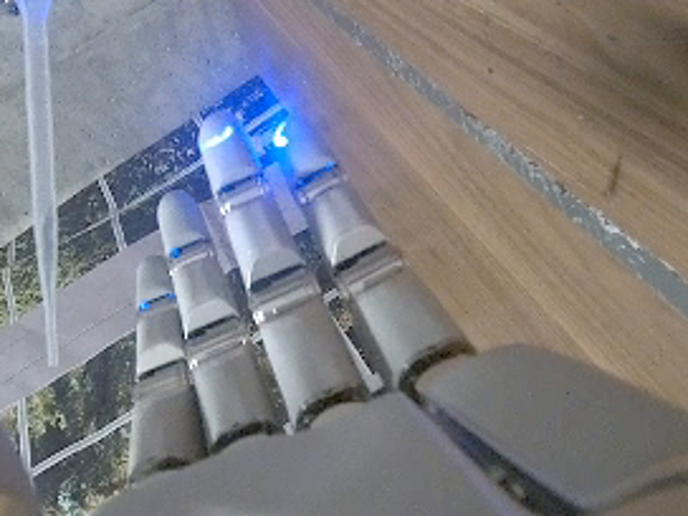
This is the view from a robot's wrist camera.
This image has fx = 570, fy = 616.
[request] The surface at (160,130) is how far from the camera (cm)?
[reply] 98.6 cm.
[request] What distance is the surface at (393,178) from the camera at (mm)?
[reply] 578 mm.
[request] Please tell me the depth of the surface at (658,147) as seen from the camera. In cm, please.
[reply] 26.3 cm.
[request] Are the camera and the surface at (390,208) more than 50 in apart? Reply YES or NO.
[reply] NO.
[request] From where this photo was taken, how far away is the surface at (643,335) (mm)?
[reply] 323 mm.
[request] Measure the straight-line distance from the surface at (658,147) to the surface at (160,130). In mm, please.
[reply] 869 mm.
